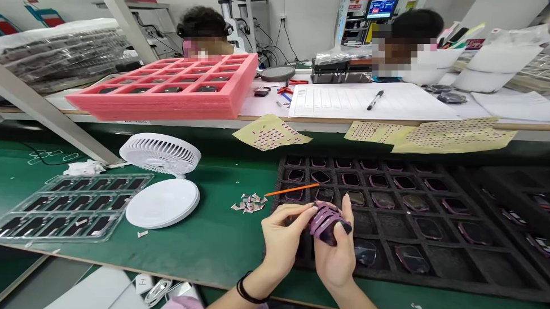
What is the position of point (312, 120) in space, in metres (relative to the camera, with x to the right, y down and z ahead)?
(0.075, -0.090, 0.358)

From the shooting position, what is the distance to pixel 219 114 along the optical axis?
353 millimetres

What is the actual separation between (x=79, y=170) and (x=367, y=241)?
820 millimetres

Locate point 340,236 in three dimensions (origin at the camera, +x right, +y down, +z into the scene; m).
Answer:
(0.086, 0.141, 0.242)

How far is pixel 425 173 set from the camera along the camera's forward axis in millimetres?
486

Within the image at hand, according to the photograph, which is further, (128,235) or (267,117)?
(128,235)

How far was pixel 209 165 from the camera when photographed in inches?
24.64

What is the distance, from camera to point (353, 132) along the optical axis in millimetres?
374

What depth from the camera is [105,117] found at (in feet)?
1.21

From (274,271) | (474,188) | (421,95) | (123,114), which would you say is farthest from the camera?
(474,188)

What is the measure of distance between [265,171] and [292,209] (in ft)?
0.96

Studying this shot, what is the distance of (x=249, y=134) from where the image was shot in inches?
17.01

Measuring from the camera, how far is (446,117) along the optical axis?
1.051 ft

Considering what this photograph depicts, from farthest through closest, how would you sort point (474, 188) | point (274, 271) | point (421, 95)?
point (474, 188) → point (421, 95) → point (274, 271)

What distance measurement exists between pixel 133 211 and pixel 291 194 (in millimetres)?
375

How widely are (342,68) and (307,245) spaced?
55.0 cm

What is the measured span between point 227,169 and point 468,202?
610 millimetres

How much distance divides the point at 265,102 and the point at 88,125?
988 mm

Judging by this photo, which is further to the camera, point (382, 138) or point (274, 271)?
point (382, 138)

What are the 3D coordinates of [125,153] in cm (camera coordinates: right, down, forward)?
(-32.7, -0.3, 38.7)

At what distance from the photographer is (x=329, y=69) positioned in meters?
0.48

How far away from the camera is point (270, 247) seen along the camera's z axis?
0.875ft
